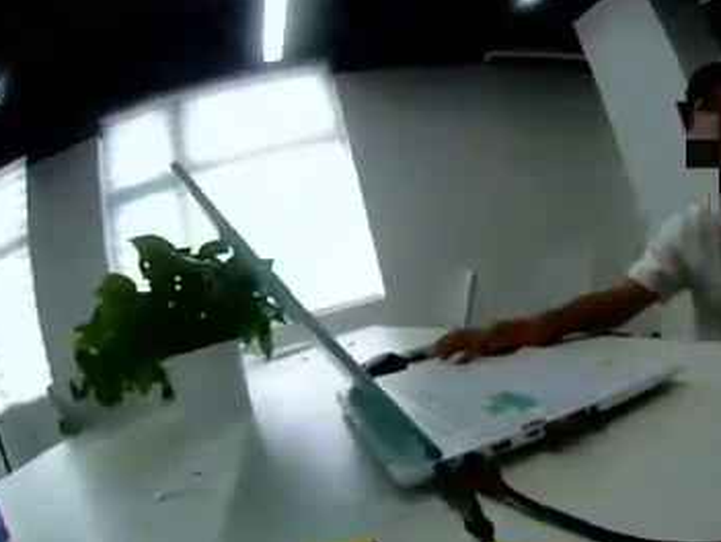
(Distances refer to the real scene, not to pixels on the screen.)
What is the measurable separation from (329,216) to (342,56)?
1.247m

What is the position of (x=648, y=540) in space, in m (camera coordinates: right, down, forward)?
(0.119, 0.110, 0.126)

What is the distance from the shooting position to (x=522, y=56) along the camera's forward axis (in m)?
3.039

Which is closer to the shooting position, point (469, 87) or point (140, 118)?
point (140, 118)

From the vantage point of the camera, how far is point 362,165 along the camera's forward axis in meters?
2.902

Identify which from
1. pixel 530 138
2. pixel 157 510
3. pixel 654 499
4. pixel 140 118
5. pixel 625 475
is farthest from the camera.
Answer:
pixel 530 138

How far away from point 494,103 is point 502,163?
19.69 inches

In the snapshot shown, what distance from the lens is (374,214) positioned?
113.35 inches

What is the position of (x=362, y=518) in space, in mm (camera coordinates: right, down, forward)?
(-3, 151, 239)

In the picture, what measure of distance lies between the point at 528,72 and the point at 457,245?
162.8 cm

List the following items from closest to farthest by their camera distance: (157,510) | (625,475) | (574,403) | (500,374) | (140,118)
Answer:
(625,475) < (574,403) < (157,510) < (500,374) < (140,118)

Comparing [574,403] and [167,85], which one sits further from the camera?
[167,85]

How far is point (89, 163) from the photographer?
2.648 meters

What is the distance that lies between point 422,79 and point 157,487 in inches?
124.48

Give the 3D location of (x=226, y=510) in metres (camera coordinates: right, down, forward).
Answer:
(-0.115, 0.185, 0.302)

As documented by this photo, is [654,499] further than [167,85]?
No

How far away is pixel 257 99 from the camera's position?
9.416 feet

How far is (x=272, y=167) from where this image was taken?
2.838 m

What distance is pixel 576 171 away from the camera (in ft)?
9.962

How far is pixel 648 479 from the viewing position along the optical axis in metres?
0.178

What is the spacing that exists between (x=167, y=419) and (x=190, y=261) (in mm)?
382

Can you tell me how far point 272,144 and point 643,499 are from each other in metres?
2.960

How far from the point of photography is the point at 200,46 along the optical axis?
2.737m
